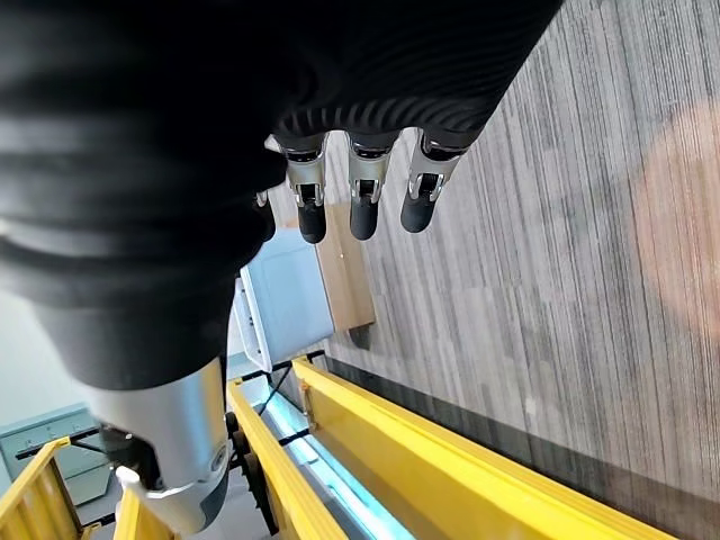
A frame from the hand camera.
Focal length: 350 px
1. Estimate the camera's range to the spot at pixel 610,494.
Around 64.0 centimetres.
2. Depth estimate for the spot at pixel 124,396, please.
Around 6.6 centimetres.
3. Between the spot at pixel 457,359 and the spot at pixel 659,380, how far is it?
Around 41.9 centimetres.
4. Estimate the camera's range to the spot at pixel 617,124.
Around 49.4 centimetres.
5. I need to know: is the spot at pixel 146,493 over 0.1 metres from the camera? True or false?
False.
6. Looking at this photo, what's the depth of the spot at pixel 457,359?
Around 90.9 centimetres.
